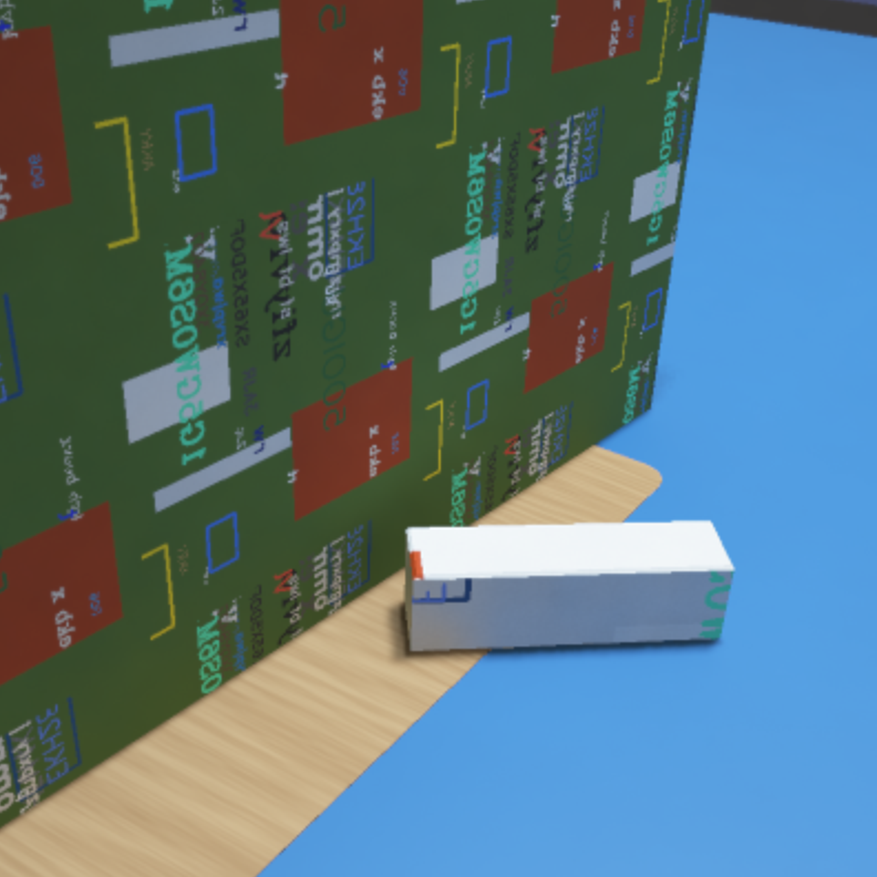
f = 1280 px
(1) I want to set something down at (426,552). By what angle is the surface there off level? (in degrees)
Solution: 1°.
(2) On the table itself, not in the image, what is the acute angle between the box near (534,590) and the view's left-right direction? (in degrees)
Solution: 5°.
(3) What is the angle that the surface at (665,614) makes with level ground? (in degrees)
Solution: 90°.
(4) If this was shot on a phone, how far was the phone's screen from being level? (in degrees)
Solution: 60°.
